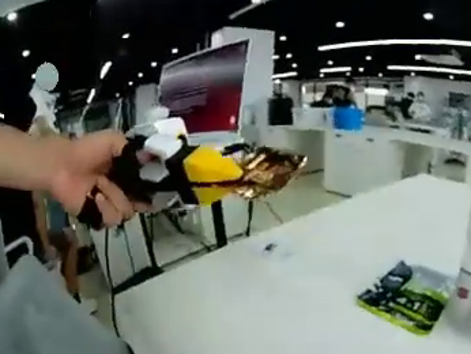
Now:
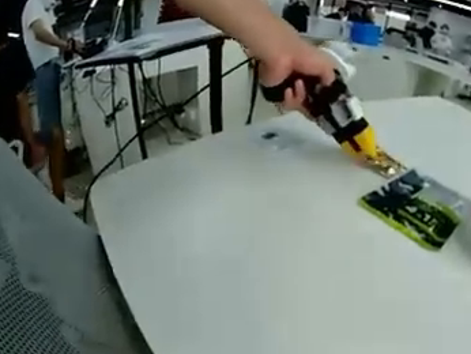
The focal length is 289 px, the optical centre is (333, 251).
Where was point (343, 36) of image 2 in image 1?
[327, 123]
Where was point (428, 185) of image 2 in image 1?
[415, 274]
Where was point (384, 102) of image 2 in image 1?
[372, 193]
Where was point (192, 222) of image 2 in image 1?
[211, 334]
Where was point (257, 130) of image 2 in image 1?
[258, 242]
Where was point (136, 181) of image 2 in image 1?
[156, 296]
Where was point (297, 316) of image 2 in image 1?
out of view
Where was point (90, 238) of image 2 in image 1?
[120, 349]
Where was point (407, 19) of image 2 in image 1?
[385, 94]
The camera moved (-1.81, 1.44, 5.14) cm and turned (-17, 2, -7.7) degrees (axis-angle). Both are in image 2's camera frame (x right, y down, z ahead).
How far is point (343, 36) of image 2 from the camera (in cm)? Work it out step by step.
In image 1: (327, 123)
Lens distortion: too large to triangulate
Estimated depth ≈ 253.2 cm
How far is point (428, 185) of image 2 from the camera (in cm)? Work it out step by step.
In image 1: (415, 274)
Lens distortion: too large to triangulate
Estimated depth ≈ 42.4 cm
